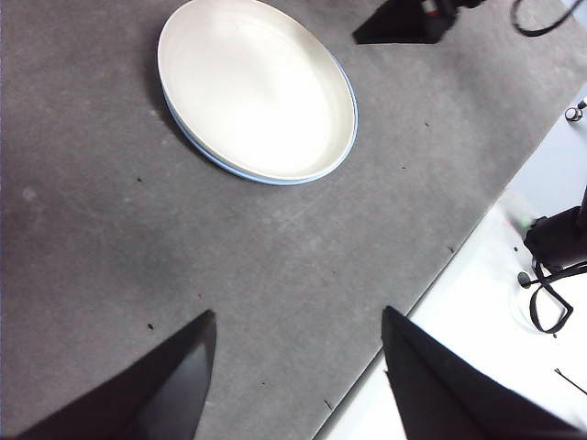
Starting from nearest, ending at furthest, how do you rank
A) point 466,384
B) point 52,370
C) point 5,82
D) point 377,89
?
1. point 466,384
2. point 52,370
3. point 5,82
4. point 377,89

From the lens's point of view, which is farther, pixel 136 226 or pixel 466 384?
pixel 136 226

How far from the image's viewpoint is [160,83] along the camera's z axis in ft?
1.290

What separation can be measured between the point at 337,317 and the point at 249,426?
0.118m

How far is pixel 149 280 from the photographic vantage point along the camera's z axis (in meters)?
0.328

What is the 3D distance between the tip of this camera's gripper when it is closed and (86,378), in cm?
23.8

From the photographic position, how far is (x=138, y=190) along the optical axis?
0.349 meters

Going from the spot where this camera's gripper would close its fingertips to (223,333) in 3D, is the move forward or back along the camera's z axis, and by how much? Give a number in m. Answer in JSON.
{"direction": "forward", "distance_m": 0.215}

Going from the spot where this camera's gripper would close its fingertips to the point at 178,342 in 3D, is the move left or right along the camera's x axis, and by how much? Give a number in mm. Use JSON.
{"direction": "left", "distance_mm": 30}

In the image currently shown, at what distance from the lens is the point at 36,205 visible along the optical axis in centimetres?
31.3

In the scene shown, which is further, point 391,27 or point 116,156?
point 391,27

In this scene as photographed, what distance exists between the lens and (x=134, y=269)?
0.326 m

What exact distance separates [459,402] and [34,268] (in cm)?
31.4

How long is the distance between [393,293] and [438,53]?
1.184 ft

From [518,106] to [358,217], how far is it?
0.356 meters

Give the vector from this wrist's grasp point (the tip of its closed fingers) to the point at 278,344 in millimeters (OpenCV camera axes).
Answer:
(-20, 75, 230)

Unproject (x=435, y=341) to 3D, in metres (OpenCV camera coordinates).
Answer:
(0.032, 0.028, 0.098)

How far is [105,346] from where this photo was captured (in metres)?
0.301

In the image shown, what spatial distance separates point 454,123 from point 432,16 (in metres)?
0.204

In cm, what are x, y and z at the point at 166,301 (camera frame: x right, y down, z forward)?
(-10.5, 6.3, 32.8)

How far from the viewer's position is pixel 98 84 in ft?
1.207

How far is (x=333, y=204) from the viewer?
0.426m

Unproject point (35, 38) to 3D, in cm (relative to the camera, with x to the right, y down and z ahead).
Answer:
(-22.9, -15.8, 36.0)

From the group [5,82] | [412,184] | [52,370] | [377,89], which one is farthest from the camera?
[377,89]

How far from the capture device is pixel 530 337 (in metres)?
0.464

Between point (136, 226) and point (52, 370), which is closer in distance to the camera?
point (52, 370)

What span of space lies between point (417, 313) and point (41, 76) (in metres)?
0.403
